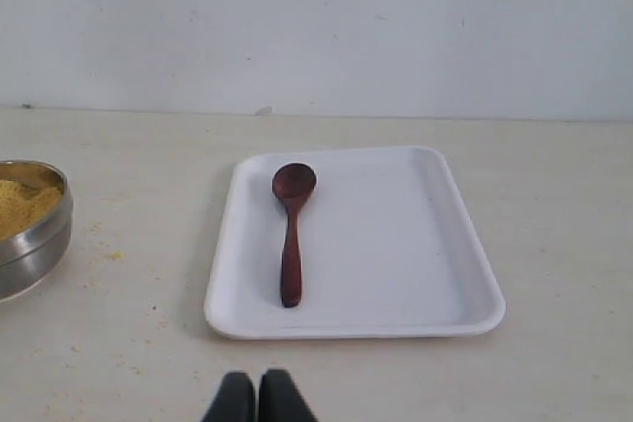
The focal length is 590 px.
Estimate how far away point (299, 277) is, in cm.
42.5
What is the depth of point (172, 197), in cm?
55.4
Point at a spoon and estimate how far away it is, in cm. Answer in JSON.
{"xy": [293, 179], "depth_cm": 52.9}
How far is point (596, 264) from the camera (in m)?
0.42
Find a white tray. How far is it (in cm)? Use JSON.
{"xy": [397, 265], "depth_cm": 44.0}
